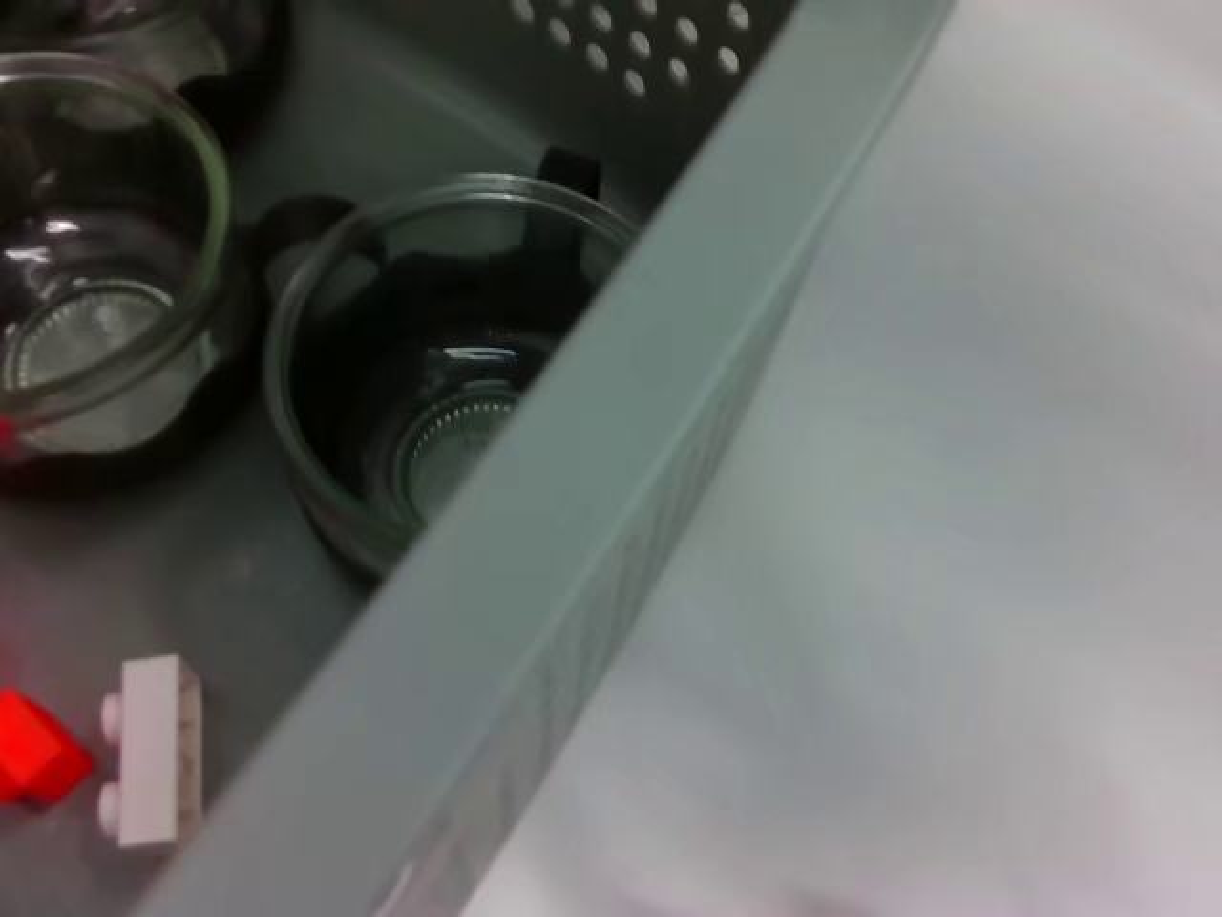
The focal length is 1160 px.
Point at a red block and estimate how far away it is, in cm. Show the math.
Pixel: (44, 765)
Edge pixels: (46, 713), (46, 803)
Span in the image = 803 - 713 = 90 px
True span ≈ 1.5 cm
Distance from the camera = focal length × true span / span in the image = 1160 × 1.5 / 90 = 19.3 cm
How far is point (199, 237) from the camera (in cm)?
23.2
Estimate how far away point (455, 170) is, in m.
0.27
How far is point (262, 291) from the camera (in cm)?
22.0
